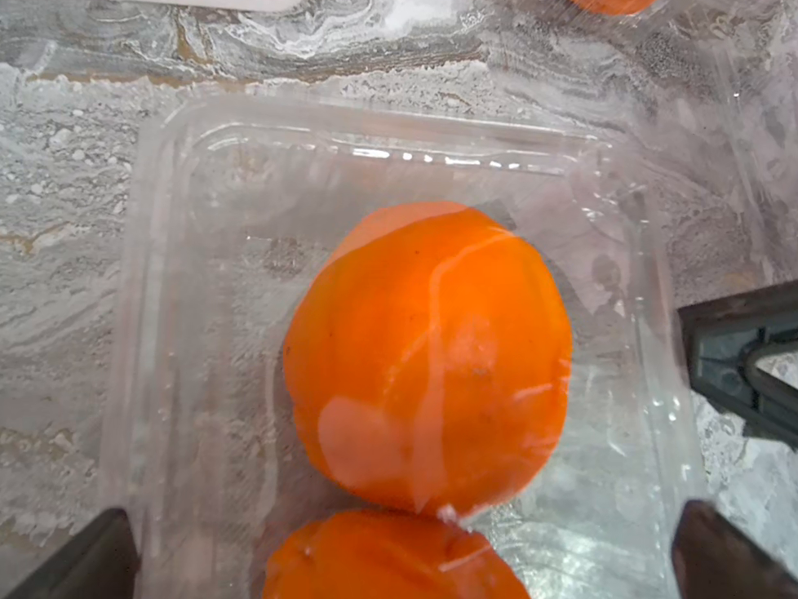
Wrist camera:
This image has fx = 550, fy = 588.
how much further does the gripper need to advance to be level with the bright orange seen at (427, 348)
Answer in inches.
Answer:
1.3 inches
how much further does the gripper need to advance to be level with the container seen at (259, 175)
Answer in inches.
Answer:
4.4 inches
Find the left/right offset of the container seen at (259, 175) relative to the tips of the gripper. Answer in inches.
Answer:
2.0 inches left
